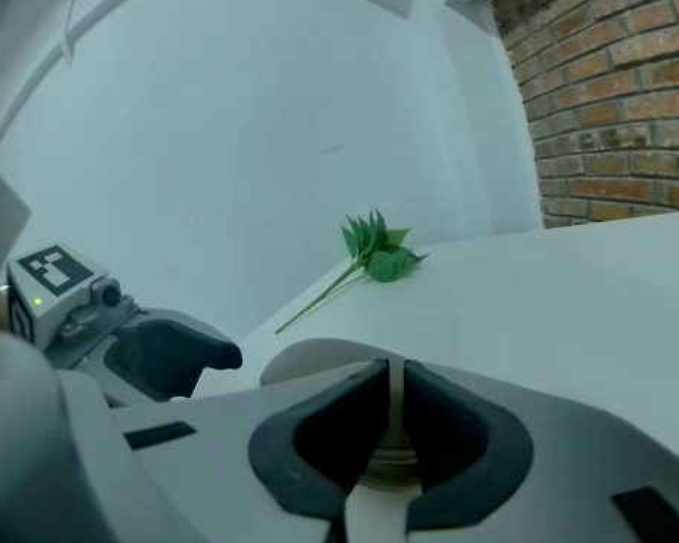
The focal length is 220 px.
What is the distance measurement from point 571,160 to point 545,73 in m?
0.248

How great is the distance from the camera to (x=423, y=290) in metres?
0.315

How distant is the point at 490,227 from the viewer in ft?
1.799

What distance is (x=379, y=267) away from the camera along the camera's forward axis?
0.378m

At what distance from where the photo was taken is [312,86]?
21.73 inches

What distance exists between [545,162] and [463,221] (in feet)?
1.054

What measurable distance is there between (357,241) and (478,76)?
0.586 metres

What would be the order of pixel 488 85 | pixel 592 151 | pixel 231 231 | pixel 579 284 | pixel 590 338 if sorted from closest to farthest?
1. pixel 590 338
2. pixel 579 284
3. pixel 592 151
4. pixel 488 85
5. pixel 231 231

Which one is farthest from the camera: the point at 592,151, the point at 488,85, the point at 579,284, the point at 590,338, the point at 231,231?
the point at 231,231

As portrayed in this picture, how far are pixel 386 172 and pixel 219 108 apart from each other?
0.560 m

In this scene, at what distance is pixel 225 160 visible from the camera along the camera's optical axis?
62.3cm

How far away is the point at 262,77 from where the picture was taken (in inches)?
21.44

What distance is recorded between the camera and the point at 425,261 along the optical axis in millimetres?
407

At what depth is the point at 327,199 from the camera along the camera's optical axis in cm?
65.4

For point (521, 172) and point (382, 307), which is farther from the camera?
point (521, 172)

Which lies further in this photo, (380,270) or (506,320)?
(380,270)

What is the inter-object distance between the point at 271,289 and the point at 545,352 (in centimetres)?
72.1

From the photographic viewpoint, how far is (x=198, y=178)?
0.638 metres

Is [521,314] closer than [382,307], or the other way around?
[521,314]

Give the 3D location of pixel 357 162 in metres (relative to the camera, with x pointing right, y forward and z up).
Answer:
(0.043, 0.618, 0.324)

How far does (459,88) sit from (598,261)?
0.554 metres

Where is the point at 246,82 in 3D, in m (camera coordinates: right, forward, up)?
(-0.317, 0.549, 0.557)

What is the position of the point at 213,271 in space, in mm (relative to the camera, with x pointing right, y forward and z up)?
(-415, 726, -5)
